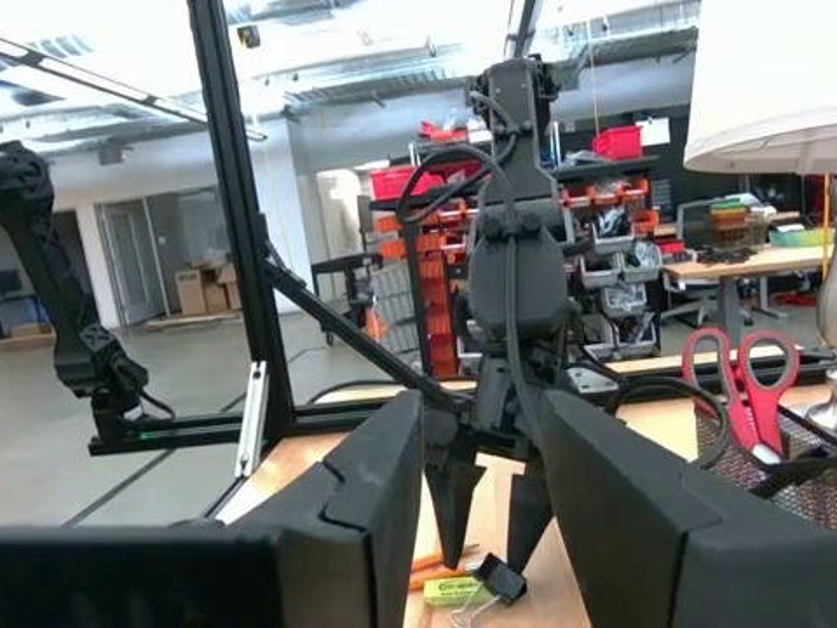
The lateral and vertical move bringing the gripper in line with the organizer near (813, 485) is 204 mm right and 141 mm down.
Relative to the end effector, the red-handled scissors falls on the right.
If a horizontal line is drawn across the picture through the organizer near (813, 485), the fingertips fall above it.
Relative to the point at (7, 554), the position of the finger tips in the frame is higher.
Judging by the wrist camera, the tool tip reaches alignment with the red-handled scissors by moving down.
